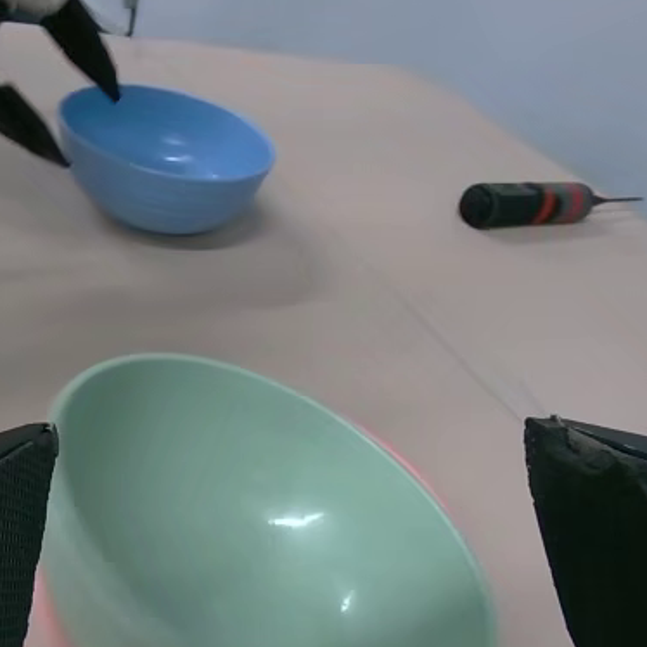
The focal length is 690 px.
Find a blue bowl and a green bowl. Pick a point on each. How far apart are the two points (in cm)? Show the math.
Blue bowl: pixel (184, 187), depth ≈ 36.1 cm
Green bowl: pixel (262, 583), depth ≈ 22.8 cm
Offset across the image ≈ 17.1 cm
Depth offset = 36.1 − 22.8 = 13.3 cm
Distance = √(offset across the image² + depth offset²) = √(17.1² + 13.3²) = 21.7 cm
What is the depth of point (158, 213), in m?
0.37
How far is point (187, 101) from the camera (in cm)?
44.1
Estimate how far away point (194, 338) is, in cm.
34.8
